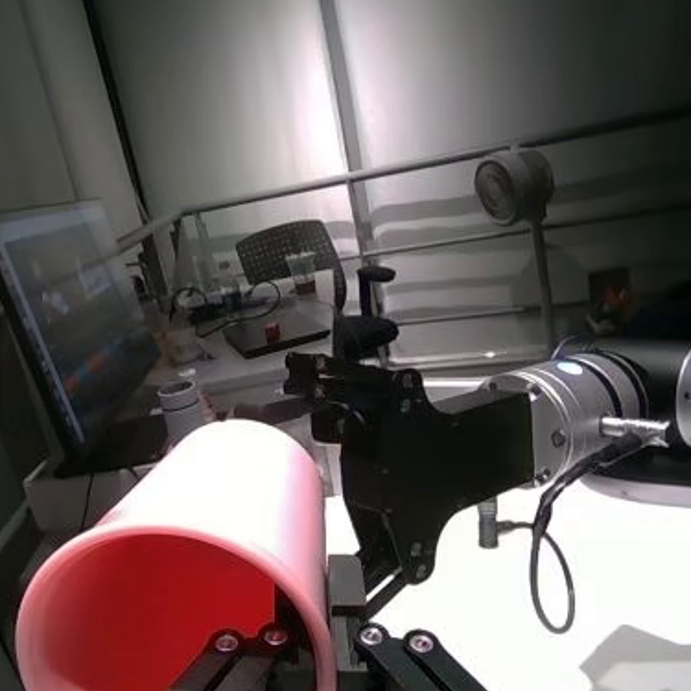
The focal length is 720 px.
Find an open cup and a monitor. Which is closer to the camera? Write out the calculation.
Open cup: pixel (187, 577), depth ≈ 20.3 cm
Monitor: pixel (63, 310), depth ≈ 111.1 cm
Compare the depths: 20.3 < 111.1
Closer to the camera: open cup
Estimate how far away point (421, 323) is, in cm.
334.2
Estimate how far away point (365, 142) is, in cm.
309.8
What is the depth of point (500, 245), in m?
3.144
